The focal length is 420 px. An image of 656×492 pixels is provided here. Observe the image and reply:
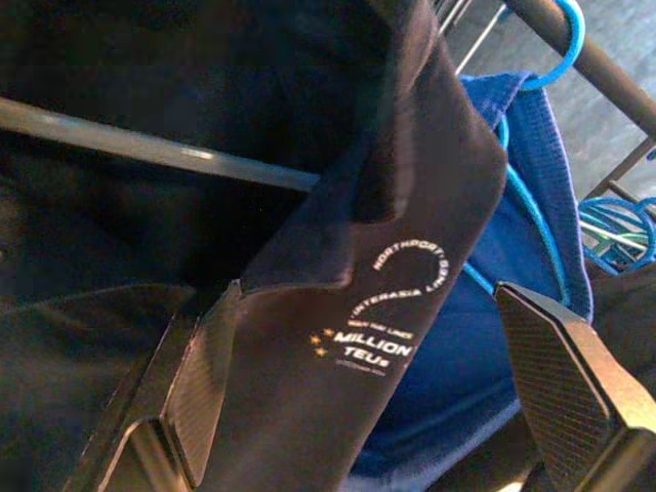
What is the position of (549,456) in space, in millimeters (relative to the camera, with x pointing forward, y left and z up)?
(83, -45, -44)

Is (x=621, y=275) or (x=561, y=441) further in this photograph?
(x=621, y=275)

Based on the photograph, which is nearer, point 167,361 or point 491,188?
point 167,361

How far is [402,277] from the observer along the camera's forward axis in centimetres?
18.2

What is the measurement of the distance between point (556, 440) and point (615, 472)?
0.044 feet

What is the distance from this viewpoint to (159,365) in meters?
0.073

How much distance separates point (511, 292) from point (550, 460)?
0.038 metres

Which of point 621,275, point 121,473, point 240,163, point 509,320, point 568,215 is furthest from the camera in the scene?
point 621,275

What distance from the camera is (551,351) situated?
8.3 cm

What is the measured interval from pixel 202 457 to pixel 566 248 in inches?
10.04

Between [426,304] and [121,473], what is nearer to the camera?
[121,473]

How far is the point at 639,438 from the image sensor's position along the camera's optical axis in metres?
0.064

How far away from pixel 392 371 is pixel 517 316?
100mm

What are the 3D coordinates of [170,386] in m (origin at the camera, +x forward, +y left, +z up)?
(0.069, 0.027, -0.024)

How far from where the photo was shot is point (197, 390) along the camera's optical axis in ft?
0.257

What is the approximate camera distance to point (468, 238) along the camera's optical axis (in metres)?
0.185

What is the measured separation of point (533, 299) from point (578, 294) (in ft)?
0.663

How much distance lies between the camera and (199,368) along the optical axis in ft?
0.262

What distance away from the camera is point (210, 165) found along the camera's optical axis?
14.3cm

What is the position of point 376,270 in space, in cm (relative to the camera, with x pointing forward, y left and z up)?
(18.2, -2.1, -1.3)

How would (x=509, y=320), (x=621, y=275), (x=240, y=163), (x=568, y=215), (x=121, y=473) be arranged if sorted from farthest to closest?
(x=621, y=275), (x=568, y=215), (x=240, y=163), (x=509, y=320), (x=121, y=473)

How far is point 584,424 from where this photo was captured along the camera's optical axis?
0.072 metres

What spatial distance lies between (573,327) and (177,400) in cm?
7.6
